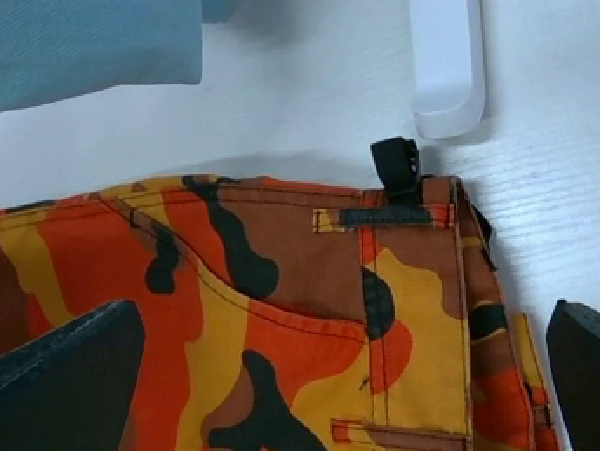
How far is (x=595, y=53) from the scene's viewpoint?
0.302 m

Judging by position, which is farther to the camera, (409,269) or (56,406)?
(409,269)

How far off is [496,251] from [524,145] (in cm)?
5.1

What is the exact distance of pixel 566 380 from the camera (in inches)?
5.24

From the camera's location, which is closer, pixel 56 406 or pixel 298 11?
pixel 56 406

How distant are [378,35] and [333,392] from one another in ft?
0.587

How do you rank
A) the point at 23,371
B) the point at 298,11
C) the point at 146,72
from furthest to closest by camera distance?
the point at 298,11, the point at 146,72, the point at 23,371

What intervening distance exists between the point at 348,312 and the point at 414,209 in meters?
0.056

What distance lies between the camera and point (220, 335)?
13.86 inches

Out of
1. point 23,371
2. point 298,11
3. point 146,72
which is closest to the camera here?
point 23,371

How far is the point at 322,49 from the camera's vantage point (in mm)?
363

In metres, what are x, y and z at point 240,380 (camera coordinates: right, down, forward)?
(-0.029, 0.077, 0.343)

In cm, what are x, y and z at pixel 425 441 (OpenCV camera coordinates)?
(5.3, 9.1, 28.7)

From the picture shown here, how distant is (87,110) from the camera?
1.428 feet

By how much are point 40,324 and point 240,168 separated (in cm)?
15.3

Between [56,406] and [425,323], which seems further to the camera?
[425,323]

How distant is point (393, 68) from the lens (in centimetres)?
34.5

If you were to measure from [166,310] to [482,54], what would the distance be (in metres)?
0.210

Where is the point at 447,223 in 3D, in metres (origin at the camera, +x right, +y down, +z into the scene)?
(0.065, -0.001, 0.299)

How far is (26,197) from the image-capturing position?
1.494 ft

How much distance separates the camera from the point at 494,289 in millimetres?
298

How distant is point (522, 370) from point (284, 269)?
120 millimetres

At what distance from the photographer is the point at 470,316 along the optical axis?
0.973 feet
